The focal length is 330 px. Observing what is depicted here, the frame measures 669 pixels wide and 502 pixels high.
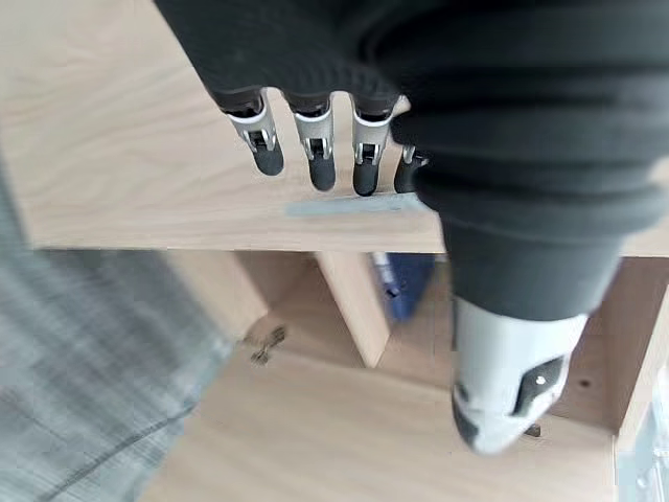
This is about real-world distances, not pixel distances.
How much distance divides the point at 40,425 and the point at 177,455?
27.5cm

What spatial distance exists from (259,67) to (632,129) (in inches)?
2.82

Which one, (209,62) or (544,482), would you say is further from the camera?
(544,482)

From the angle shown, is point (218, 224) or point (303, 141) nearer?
point (303, 141)

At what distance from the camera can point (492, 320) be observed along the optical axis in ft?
0.225

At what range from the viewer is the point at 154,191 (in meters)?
0.368

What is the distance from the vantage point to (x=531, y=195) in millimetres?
52

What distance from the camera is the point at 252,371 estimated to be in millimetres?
810

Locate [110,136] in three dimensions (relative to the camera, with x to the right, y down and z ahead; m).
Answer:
(-0.254, -0.146, 0.361)

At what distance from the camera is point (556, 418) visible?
52.8 cm

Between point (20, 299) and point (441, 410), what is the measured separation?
73.7 cm

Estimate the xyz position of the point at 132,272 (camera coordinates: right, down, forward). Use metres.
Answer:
(-0.427, 0.007, 0.669)

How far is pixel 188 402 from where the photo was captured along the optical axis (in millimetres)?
803

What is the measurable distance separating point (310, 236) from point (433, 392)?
0.468 m

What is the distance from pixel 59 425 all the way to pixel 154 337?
211 mm

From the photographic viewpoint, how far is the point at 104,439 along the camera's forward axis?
2.151 feet

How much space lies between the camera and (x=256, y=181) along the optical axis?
0.293 m

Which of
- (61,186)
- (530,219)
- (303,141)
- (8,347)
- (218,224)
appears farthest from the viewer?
(8,347)

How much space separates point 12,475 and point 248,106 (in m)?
0.774

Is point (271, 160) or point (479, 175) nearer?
point (479, 175)

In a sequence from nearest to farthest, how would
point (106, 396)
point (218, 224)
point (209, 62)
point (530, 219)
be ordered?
point (530, 219) < point (209, 62) < point (218, 224) < point (106, 396)

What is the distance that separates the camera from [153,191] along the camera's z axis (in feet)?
1.210

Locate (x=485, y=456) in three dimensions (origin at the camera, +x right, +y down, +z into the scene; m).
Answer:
(0.232, 0.302, 0.528)
